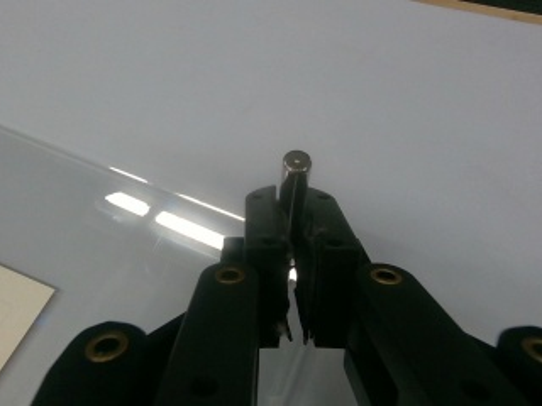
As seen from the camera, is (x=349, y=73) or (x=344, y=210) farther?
(x=349, y=73)

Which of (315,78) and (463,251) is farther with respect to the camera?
(315,78)

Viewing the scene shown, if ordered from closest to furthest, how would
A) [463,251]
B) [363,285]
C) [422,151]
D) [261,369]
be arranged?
[363,285]
[261,369]
[463,251]
[422,151]

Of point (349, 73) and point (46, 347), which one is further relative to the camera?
point (349, 73)

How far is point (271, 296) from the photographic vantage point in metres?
0.081

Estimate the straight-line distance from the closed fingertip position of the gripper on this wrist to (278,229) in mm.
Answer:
27

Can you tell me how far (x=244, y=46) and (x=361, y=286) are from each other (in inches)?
6.92

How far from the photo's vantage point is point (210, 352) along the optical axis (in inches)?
2.15

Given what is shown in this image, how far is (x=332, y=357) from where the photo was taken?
0.380ft

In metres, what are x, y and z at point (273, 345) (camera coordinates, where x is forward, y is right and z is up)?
(0.084, 0.000, -0.032)

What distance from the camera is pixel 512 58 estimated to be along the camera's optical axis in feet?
0.660

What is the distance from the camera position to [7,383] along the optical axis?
0.116m

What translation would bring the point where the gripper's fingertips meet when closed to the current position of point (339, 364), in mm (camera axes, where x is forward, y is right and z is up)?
(6, 19, -45)

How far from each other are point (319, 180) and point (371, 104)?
0.054 metres

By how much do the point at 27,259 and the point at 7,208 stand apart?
2.9 cm

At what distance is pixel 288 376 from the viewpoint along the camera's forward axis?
0.119 metres

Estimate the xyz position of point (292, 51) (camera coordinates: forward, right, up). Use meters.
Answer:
(0.206, 0.012, 0.084)

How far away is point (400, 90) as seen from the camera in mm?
189

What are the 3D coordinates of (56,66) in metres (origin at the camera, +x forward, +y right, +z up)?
(0.202, -0.122, 0.078)

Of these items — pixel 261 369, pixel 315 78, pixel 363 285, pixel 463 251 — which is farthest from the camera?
pixel 315 78

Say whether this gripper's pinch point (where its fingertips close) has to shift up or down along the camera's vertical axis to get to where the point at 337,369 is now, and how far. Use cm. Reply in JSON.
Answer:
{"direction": "down", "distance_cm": 4.7}

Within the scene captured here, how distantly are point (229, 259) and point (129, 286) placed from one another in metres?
0.068

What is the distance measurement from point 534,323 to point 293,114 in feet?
0.412

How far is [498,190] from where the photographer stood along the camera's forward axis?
0.157 metres

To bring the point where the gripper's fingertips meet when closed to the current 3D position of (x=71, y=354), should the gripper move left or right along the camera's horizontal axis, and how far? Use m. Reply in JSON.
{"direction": "left", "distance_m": 0.033}

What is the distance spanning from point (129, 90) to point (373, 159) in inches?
5.07

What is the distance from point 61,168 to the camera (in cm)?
16.3
